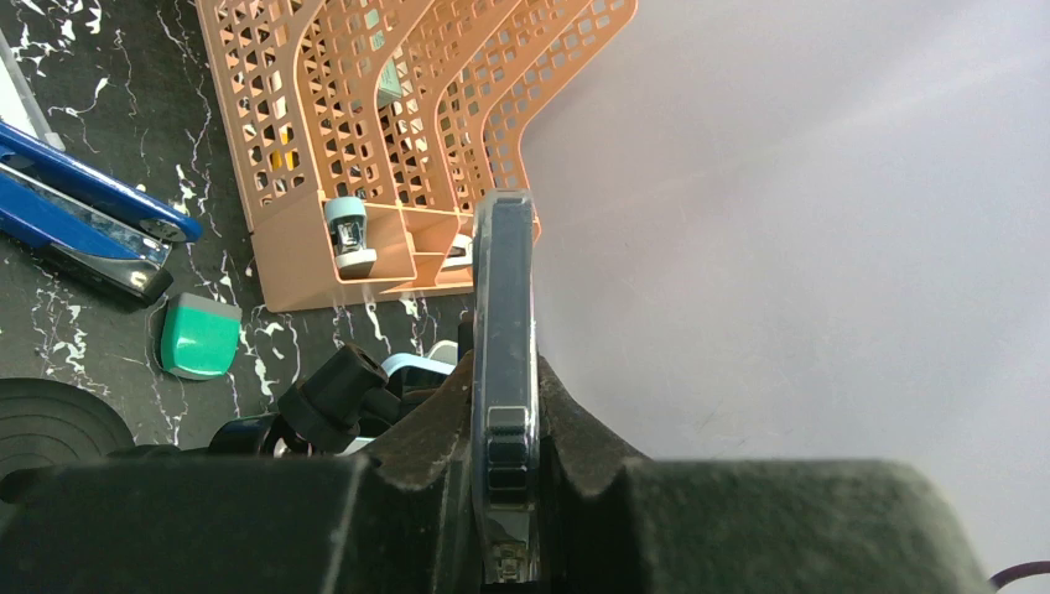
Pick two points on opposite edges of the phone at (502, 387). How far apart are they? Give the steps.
Physical span ≈ 1.1 cm
Edge pixels: (472, 387), (538, 387)
Span in the image = 538 - 472 = 66 px
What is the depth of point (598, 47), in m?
0.593
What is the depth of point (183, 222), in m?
0.350
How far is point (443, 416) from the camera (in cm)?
9.7
